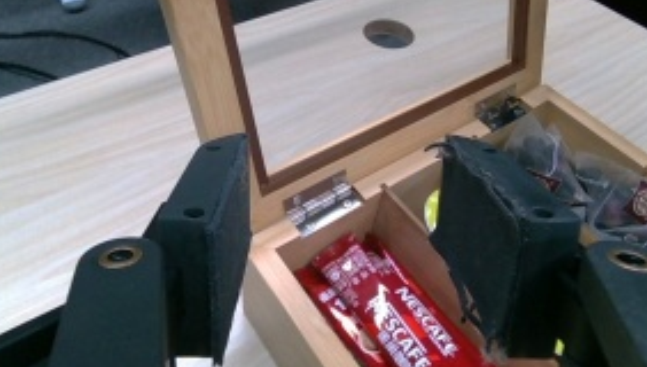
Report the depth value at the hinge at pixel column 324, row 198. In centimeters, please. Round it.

About 25 centimeters.

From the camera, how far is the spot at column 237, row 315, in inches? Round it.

About 11 inches.

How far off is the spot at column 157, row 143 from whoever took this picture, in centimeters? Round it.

About 36 centimeters.

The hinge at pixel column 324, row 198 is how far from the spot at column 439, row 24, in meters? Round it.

About 0.12 meters.

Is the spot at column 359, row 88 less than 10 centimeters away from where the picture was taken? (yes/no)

No.

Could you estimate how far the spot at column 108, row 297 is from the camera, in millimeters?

About 62 millimeters.

